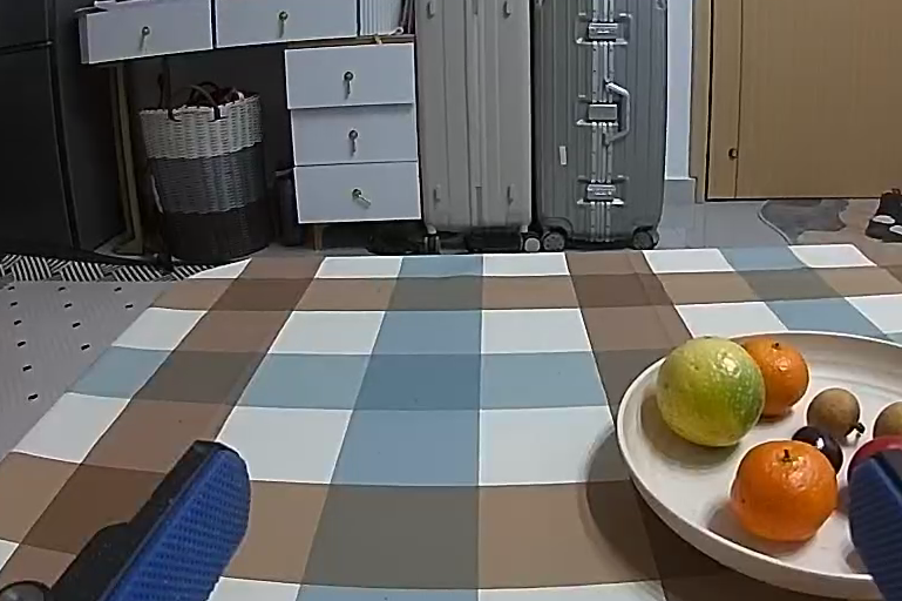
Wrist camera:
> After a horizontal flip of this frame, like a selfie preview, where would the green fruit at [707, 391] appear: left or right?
left
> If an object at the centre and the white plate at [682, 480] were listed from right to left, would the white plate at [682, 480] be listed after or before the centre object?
before
